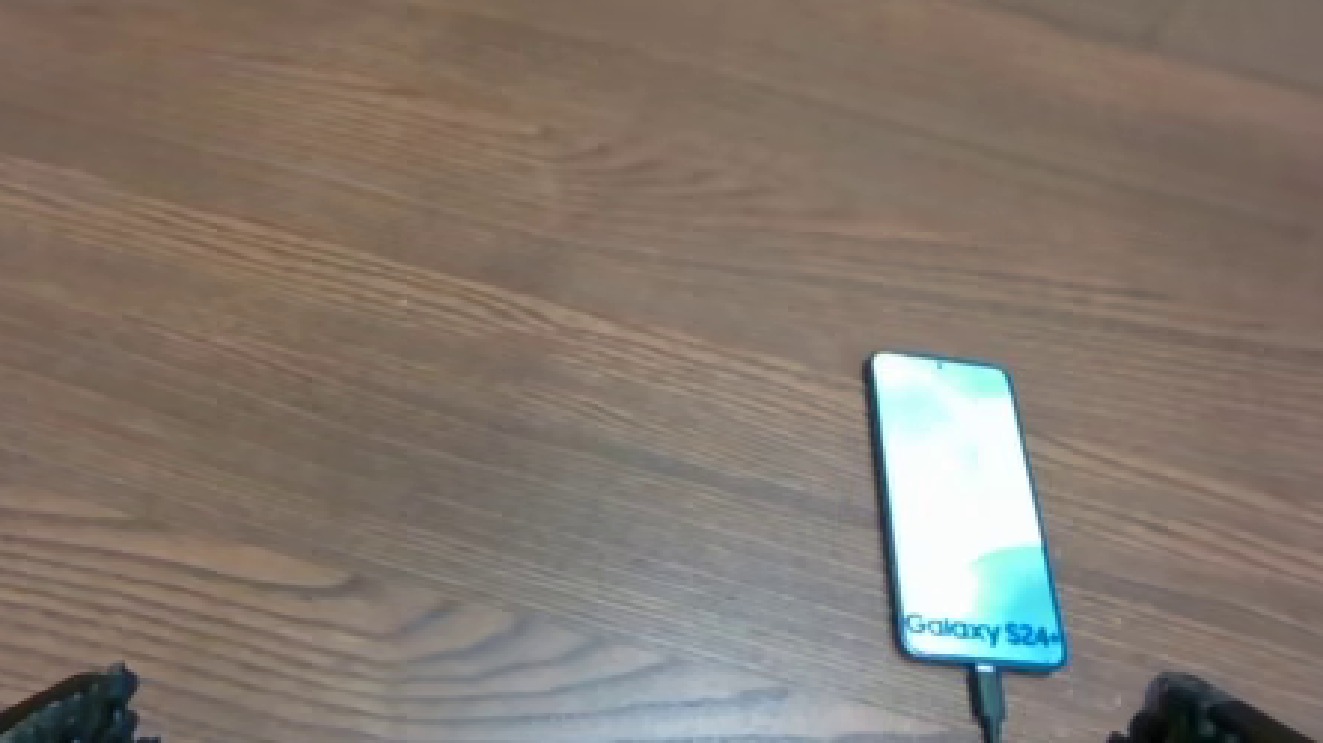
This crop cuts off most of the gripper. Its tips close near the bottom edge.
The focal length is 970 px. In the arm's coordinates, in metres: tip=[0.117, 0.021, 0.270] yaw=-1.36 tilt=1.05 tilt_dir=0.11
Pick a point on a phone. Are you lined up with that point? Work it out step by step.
Phone: pixel (970, 569)
Spot straight below the gripper: below the picture
Offset right in the picture ≈ 0.218 m
Offset up in the picture ≈ 0.147 m
Picture right, in the arm's axes = (cos(yaw), sin(yaw)) = (cos(-1.36), sin(-1.36)) = (0.209, -0.978)
Picture up, in the arm's axes = (-sin(yaw), cos(yaw)) = (0.978, 0.209)
Move = offset right × picture right + offset up × picture up = 0.218 × (0.209, -0.978) + 0.147 × (0.978, 0.209) = (0.189, -0.182) m
Target = tip + move = (0.117, 0.021) + (0.189, -0.182) = (0.306, -0.161) m
Length of the move = √(0.189² + (-0.182)²) = 0.262 m
Lined up (within 0.02 m)? 0.262 ≥ 0.02, so no
